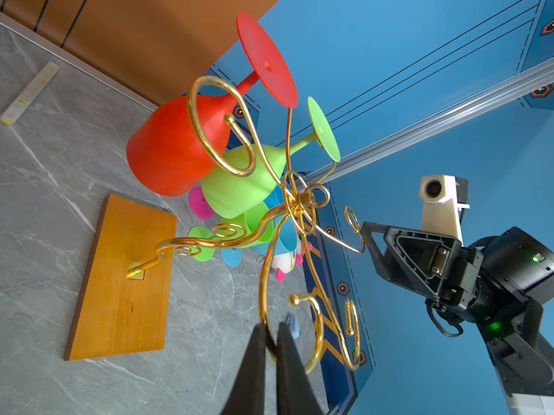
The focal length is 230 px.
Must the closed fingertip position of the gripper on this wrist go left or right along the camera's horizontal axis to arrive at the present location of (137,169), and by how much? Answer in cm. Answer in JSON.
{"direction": "left", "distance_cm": 13.8}

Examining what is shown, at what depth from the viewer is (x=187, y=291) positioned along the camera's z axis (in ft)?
1.459

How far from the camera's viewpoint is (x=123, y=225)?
36.5cm

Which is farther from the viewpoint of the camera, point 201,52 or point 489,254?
point 201,52

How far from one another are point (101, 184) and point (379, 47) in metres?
0.614

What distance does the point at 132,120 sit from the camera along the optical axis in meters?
0.457

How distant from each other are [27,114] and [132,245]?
0.223 metres

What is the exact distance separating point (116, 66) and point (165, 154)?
38.5 centimetres

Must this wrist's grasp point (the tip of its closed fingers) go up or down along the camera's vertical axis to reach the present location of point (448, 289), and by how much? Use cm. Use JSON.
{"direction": "down", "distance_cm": 3.2}

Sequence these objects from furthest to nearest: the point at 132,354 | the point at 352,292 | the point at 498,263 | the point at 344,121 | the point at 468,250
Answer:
1. the point at 352,292
2. the point at 344,121
3. the point at 132,354
4. the point at 498,263
5. the point at 468,250

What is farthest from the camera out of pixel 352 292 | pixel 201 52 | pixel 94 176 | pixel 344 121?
pixel 352 292

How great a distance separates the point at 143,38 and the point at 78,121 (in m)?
0.185

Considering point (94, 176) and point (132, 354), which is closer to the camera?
point (132, 354)

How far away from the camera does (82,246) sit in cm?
33.0

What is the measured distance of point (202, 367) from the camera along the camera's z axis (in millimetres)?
426

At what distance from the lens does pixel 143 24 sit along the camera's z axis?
0.399 m

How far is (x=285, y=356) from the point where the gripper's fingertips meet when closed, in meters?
0.022

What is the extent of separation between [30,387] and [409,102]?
92.1 cm

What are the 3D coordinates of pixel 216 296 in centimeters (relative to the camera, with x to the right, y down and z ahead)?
(-13.1, 17.7, 49.9)

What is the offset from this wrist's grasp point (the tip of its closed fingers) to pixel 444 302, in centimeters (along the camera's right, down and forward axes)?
(18.0, 4.5, 15.8)

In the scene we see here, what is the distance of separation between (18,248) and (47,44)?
32.5 centimetres

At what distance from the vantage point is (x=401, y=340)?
2.327 feet

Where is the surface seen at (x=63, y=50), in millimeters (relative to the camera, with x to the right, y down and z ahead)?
(-372, -255, 392)

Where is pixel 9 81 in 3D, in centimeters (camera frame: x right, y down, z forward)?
(-37.6, -16.6, 31.5)

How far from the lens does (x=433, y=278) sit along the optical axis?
0.251 meters

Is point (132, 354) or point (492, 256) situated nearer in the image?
point (492, 256)

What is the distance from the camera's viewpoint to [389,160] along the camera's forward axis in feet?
2.757
